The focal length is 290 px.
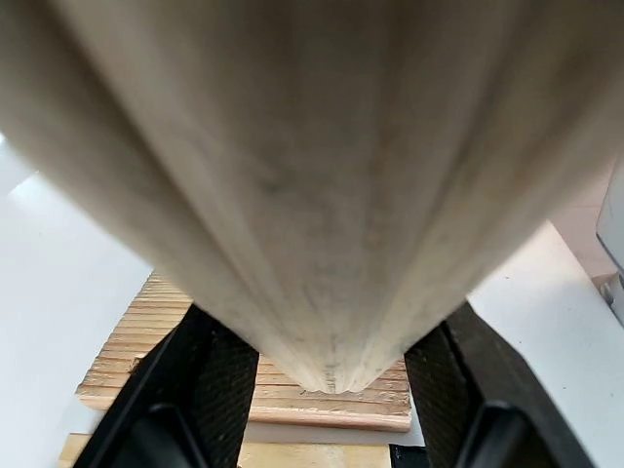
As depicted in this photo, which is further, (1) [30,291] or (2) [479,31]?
(1) [30,291]

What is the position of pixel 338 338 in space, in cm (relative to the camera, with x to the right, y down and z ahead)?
(0.4, 2.0, 6.7)

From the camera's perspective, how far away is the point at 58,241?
354 mm

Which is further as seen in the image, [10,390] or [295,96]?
[10,390]

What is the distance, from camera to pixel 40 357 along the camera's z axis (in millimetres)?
248

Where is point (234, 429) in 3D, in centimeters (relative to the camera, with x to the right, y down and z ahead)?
(-2.1, 4.3, 7.2)

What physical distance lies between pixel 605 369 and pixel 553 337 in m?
0.037

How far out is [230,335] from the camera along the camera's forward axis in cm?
6.7

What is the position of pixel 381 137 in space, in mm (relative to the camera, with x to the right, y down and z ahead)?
(7, -14, 36)

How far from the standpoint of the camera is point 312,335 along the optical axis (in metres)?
0.066

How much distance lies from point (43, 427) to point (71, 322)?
93 mm

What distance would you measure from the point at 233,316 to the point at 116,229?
2.8 cm

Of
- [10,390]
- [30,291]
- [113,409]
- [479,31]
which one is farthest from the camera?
[30,291]

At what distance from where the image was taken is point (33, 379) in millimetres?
234

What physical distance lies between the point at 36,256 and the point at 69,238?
3.7 cm

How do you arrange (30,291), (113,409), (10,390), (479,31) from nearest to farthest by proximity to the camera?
(479,31) < (113,409) < (10,390) < (30,291)

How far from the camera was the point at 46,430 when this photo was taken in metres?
0.207

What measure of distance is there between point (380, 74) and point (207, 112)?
2.0cm

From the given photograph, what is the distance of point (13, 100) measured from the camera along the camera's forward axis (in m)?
0.036

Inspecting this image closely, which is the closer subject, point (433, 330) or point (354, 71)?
point (354, 71)

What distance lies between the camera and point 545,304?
0.833ft

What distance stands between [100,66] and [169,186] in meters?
0.015

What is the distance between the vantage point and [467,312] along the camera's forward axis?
66mm
